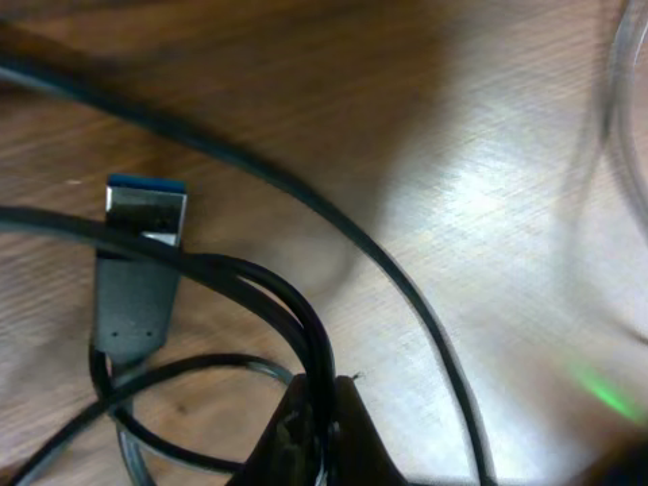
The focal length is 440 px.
camera range to pixel (519,107) - 12.7cm
camera range to pixel (234,427) - 13.0cm
camera range to pixel (637,220) - 18.4cm
camera range to pixel (83,396) - 10.4cm
camera range to pixel (520,207) - 14.6cm
camera range to pixel (191,200) - 9.6cm
